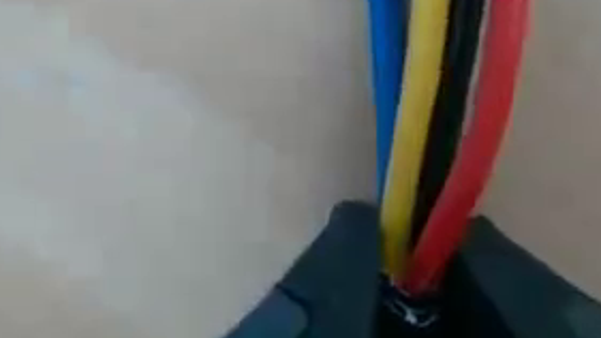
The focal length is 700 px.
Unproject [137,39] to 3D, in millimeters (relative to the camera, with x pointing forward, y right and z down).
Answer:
(109, -25, -20)

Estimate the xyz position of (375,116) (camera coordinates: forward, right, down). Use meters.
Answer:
(0.101, 0.011, -0.008)

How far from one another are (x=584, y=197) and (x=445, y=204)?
2.6cm

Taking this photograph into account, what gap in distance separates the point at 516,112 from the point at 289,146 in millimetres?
34

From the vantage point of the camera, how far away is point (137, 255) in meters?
0.119

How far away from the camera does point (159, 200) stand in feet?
0.378

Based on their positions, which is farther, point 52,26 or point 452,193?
point 52,26

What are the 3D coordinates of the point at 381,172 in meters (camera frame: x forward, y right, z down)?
(0.097, 0.011, 0.000)

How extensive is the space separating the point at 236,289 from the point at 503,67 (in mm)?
59

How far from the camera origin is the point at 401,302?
88 mm

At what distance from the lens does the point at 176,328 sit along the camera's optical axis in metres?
0.120

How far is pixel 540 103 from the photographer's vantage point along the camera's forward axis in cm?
9.4

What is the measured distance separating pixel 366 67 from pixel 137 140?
0.129ft

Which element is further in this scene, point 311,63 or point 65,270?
point 65,270

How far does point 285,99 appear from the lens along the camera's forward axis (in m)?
0.105

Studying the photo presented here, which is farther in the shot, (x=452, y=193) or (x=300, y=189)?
(x=300, y=189)

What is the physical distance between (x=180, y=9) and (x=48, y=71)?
0.085ft

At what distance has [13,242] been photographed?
0.126 meters

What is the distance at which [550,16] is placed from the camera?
0.091m

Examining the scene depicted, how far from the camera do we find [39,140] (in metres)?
0.119
